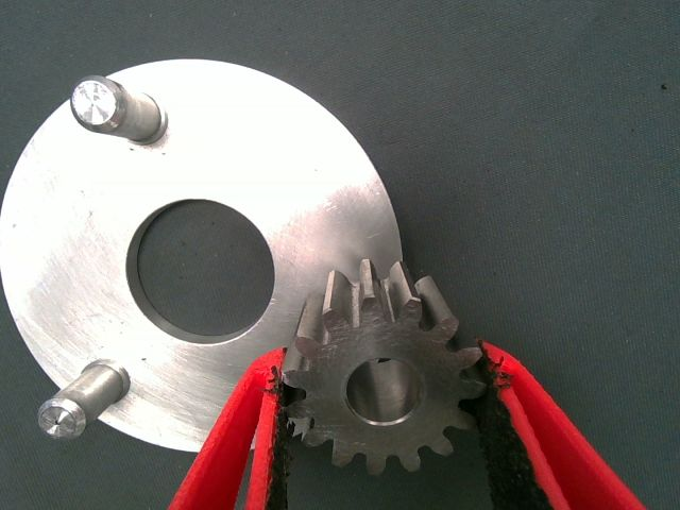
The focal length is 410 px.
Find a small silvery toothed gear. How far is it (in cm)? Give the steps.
Location: (400, 360)
Endpoints: (293, 342), (481, 394)
Apparent size = √((481 - 293)² + (394 - 342)²) = 195 px
Real size ≈ 3.9 cm
Distance from the camera = focal length × real size / apparent size = 410 × 3.9 / 195 = 8.2 cm
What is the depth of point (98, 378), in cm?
13.4
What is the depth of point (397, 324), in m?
0.078
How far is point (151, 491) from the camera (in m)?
0.157
